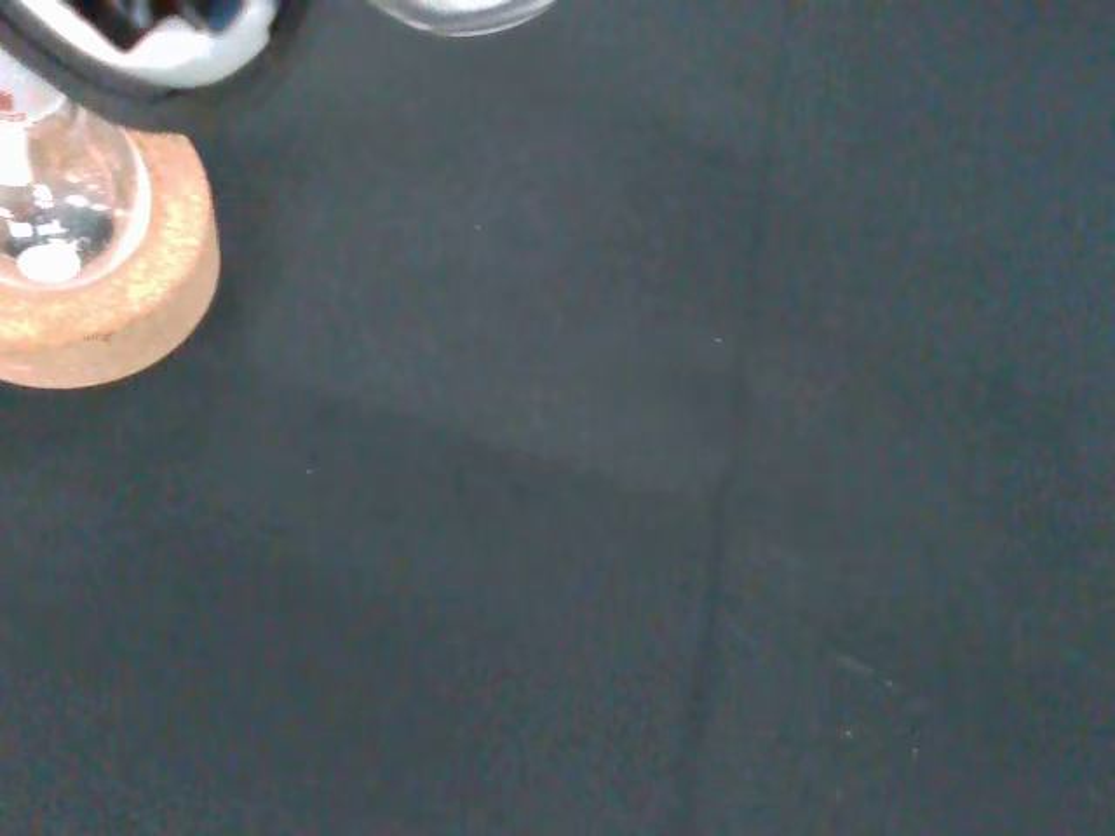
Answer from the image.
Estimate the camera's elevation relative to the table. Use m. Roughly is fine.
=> 0.28
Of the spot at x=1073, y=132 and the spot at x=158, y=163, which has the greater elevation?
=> spot at x=158, y=163
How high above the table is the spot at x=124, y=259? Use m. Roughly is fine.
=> 0.03
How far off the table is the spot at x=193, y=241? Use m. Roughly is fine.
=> 0.03
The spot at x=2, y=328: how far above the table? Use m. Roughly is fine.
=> 0.03
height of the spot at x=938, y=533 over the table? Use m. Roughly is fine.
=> 0.00
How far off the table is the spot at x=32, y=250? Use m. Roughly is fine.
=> 0.03
